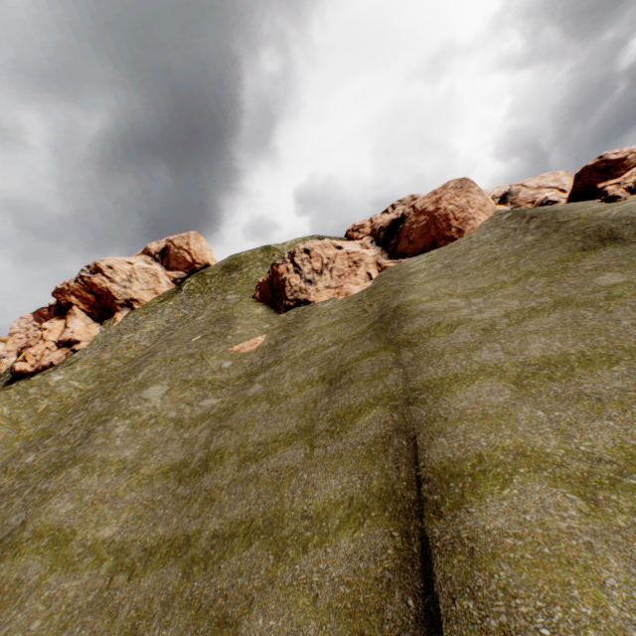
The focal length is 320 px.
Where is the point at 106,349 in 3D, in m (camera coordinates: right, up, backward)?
(-23.89, -3.54, -35.97)

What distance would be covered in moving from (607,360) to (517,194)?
186 ft

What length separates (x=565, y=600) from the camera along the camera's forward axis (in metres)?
3.75

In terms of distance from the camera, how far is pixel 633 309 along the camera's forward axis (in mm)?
8734

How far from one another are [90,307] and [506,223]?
58502mm

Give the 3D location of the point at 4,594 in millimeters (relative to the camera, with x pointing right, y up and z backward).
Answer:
(-9852, -8696, -9992)

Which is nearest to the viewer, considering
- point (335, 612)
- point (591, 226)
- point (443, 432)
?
point (335, 612)

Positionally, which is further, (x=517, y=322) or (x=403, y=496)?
(x=517, y=322)

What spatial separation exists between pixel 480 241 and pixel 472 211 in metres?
5.81

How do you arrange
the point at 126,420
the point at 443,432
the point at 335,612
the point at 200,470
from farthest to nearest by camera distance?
1. the point at 126,420
2. the point at 200,470
3. the point at 443,432
4. the point at 335,612

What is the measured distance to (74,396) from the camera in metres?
27.0

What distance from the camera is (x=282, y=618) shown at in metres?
5.78

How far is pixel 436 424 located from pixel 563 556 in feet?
11.8

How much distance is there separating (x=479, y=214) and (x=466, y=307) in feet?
51.2

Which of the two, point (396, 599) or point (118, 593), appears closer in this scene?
point (396, 599)

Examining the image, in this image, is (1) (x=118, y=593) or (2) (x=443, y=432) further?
(1) (x=118, y=593)

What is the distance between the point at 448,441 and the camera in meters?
7.02

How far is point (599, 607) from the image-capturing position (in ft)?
11.7

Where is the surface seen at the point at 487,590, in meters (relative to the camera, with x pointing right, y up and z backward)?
(2.27, -3.65, -4.25)

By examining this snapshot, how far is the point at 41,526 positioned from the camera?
40.5 feet

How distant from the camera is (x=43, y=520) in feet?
41.4

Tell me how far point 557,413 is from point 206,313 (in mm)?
35046

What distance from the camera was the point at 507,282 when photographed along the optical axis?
44.8 feet
